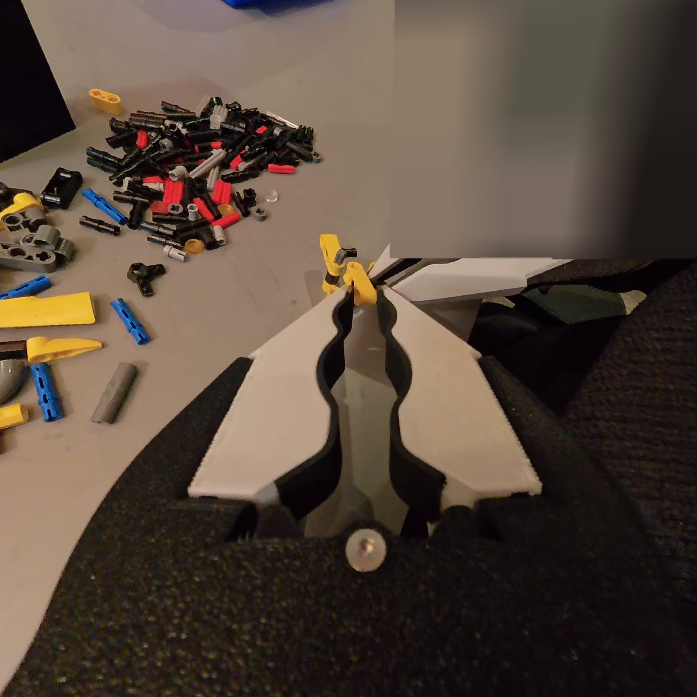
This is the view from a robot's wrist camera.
distance from camera to the grey table at <221, 41>? -> About 26 cm
Depth comparison between point <42, 561> and point <551, 502>: which is farther? -> Point <42, 561>
distance from camera to point <350, 364>? -> About 18 cm
Which of these two is further from the camera: point <160, 515>, point <575, 361>? -> Point <575, 361>
Please identify which of point <219, 1> and point <237, 223> is nearest the camera. -> Point <237, 223>
Kindly provide the distance between the grey table at <221, 41> and point <42, 561>. -> About 33 cm
